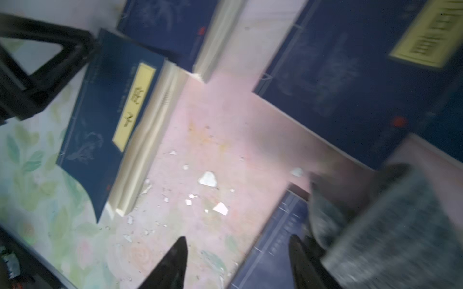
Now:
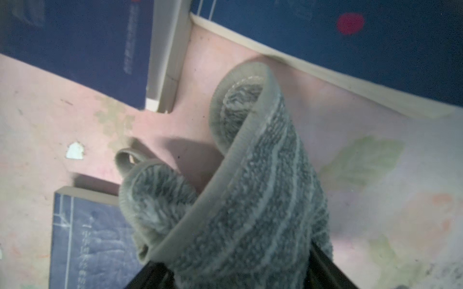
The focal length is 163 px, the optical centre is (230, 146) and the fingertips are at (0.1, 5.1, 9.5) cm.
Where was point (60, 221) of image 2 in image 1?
[284, 207]
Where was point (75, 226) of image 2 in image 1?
[291, 213]
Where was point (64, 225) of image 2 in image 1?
[285, 210]
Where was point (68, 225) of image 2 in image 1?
[286, 210]
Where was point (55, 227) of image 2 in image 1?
[279, 209]
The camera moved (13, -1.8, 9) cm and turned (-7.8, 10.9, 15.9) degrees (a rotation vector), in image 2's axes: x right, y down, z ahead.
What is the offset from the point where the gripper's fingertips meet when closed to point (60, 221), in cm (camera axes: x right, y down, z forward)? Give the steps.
Match in image 1: (284, 207)
Lens distortion: small
With the camera's turn undone = (284, 207) rotated by (7.8, -10.9, -15.9) degrees = (261, 169)
Shift in x = 261 - 60 = 201 px
Pixels from centre = 261 - 230 = 31 px
Depth = (focal length * move right - pixels from centre * move ahead) / shift = (163 * 13 - 31 * 9) / 201 = (2119 - 279) / 201 = 1840 / 201 = 9.2 cm
Right of the camera ≈ -9.7 cm
Down from the camera ≈ 3.9 cm
Offset = (right, down, depth) - fingertips = (-9.7, 3.9, 9.2) - (0.1, 5.1, 9.5) = (-9.8, -1.2, -0.3) cm
Between the fingers? no
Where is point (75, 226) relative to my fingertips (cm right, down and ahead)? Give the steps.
Match in image 1: (291, 213)
Lens distortion: small
With the camera's turn undone = (291, 213) rotated by (7.8, -10.9, -15.9) degrees = (268, 172)
Shift in x = 268 - 75 = 193 px
Pixels from centre = 268 - 230 = 38 px
Depth = (focal length * move right - pixels from centre * move ahead) / shift = (163 * 13 - 38 * 9) / 193 = (2119 - 342) / 193 = 1777 / 193 = 9.2 cm
Right of the camera ≈ -8.9 cm
Down from the camera ≈ 4.2 cm
Offset = (right, down, depth) - fingertips = (-8.9, 4.2, 9.2) - (0.1, 5.1, 9.5) = (-9.0, -0.9, -0.3) cm
Between the fingers? no
